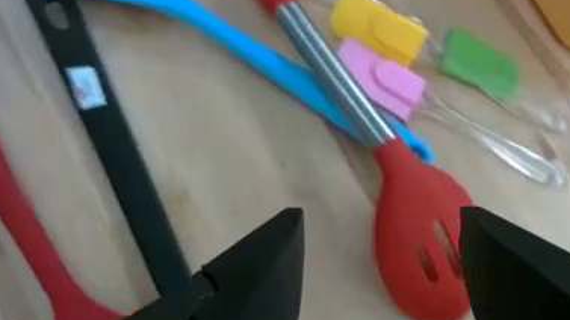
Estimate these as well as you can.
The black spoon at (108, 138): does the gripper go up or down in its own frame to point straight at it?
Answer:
down
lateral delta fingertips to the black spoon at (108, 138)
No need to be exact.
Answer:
14 cm left
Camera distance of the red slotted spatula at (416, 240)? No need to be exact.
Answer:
26 cm
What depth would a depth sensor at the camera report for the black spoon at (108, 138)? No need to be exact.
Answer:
26 cm
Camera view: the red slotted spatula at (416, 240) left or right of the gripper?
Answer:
right
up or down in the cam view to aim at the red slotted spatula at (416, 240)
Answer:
down
